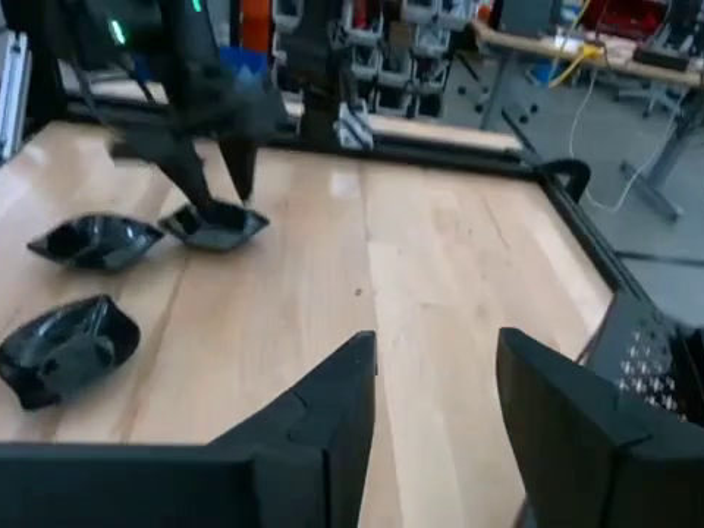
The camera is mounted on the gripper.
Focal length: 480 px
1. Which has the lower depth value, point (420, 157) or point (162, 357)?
point (162, 357)
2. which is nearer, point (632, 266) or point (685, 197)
point (632, 266)
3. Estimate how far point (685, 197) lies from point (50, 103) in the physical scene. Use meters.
3.47 meters
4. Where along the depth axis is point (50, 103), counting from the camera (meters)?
0.67 meters
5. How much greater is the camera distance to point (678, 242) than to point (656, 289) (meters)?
0.36 meters
